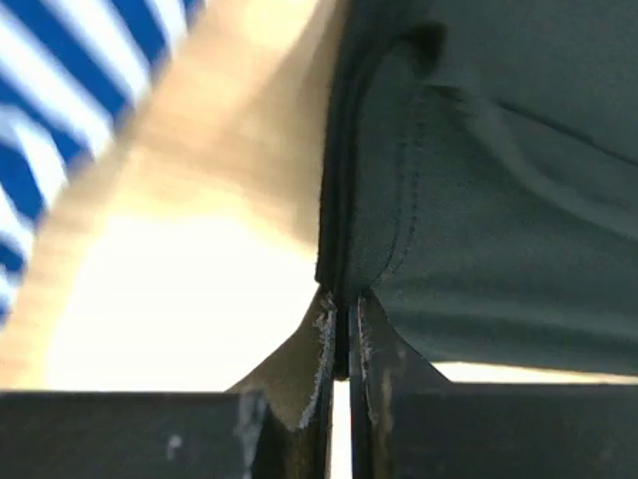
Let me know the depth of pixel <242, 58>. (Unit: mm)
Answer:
153 mm
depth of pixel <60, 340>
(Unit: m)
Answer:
0.183 m
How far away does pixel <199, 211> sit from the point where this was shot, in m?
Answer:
0.172 m
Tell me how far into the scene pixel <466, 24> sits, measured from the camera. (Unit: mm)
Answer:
162 mm
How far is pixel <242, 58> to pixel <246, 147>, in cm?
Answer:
2.5 cm
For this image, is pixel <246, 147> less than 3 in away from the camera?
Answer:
No
